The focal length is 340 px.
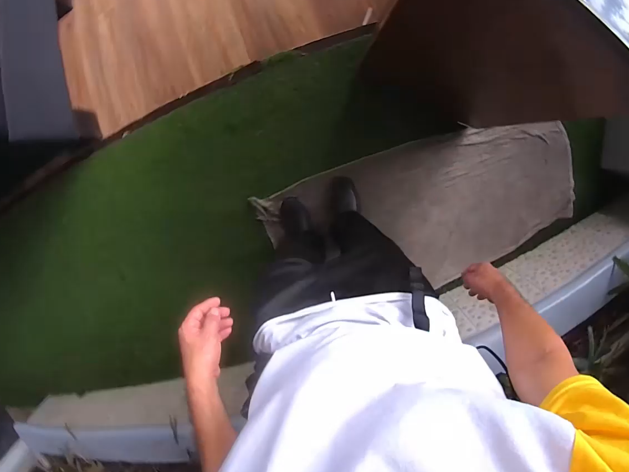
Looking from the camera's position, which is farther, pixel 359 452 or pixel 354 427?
pixel 354 427

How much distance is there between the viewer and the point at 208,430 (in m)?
0.39

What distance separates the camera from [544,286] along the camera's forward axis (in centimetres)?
108.9

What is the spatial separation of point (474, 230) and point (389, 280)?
0.93 metres

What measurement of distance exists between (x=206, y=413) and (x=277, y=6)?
1306 millimetres

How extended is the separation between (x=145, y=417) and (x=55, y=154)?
120.7cm

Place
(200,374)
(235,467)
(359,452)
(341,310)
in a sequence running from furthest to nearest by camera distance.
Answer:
(341,310) > (200,374) > (235,467) > (359,452)

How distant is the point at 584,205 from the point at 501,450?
5.573 feet

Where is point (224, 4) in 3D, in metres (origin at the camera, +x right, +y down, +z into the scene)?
(-0.367, -0.888, 1.077)

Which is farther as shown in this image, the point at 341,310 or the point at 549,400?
the point at 341,310

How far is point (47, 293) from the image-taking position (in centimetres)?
137.3

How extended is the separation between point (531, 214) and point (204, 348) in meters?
1.45

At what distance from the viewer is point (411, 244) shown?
4.233 feet

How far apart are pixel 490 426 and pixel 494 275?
0.44 meters

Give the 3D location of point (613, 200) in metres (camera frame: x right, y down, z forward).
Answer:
(1.556, -0.129, 1.268)

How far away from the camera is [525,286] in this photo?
1149mm

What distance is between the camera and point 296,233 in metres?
1.26

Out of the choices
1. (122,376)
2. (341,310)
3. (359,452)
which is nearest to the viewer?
(359,452)

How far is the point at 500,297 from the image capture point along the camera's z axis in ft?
1.73

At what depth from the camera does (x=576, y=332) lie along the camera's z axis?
3.406 ft

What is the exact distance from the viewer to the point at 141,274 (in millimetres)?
1335

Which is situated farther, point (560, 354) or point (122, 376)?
point (122, 376)

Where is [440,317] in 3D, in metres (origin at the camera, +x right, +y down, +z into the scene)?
(0.190, 0.128, 0.491)
